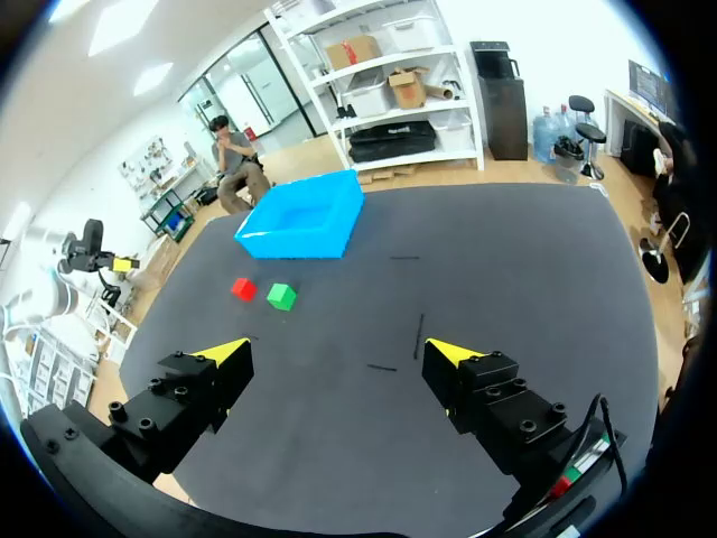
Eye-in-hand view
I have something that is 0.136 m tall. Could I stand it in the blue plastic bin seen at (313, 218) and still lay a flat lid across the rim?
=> No
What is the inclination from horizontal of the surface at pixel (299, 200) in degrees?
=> 84
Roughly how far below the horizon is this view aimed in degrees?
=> 47
